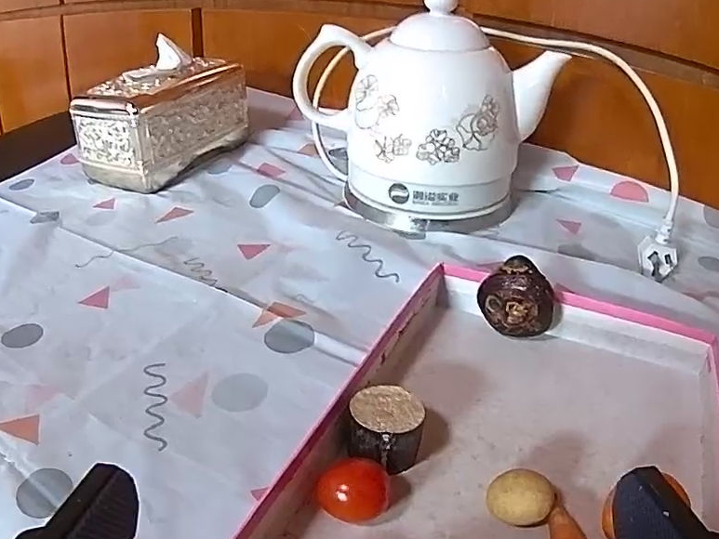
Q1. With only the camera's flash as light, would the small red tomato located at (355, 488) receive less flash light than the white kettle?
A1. No.

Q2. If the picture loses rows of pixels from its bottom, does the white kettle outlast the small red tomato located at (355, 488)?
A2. Yes.

